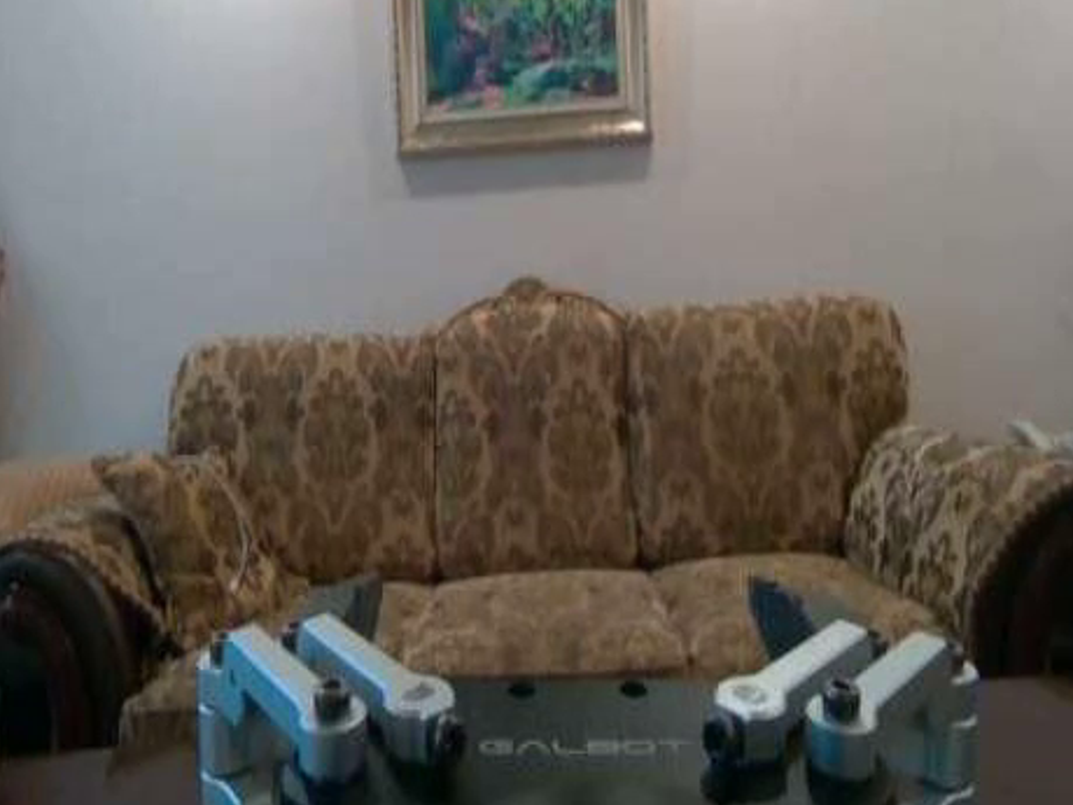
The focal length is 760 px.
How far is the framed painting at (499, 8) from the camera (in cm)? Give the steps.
Real size ~ 76.7 cm
Edge pixels: (396, 13), (643, 2)
Apparent size = sqrt((643 - 396)**2 + (13 - 2)**2) = 247 px
Depth = focal length * real size / apparent size = 760 * 76.7 / 247 = 236.0 cm
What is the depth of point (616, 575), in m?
1.882
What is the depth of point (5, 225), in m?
2.402
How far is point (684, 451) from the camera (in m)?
2.005
